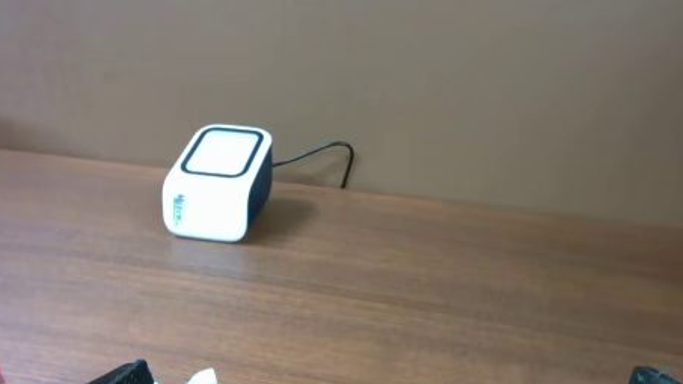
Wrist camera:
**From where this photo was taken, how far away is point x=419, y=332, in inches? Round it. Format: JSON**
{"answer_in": 15}

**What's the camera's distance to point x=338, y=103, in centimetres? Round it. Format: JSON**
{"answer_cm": 61}

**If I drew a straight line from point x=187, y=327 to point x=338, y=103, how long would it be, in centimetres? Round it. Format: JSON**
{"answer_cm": 33}

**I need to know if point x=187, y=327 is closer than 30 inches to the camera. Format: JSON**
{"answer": true}

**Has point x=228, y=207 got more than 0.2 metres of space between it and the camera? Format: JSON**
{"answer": true}

